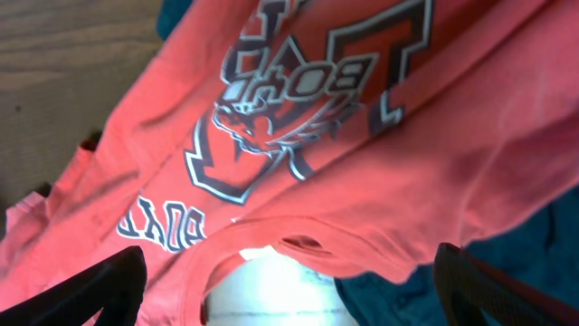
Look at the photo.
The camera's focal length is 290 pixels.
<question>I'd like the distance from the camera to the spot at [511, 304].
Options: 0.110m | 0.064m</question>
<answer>0.064m</answer>
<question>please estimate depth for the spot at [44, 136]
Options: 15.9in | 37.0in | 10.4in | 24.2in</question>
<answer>10.4in</answer>
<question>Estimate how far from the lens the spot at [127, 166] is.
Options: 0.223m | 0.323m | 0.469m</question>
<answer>0.223m</answer>
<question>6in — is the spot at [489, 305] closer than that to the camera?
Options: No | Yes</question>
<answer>Yes</answer>
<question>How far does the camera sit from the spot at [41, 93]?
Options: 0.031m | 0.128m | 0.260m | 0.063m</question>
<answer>0.260m</answer>
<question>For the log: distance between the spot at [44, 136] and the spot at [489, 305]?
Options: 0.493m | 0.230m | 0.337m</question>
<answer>0.337m</answer>
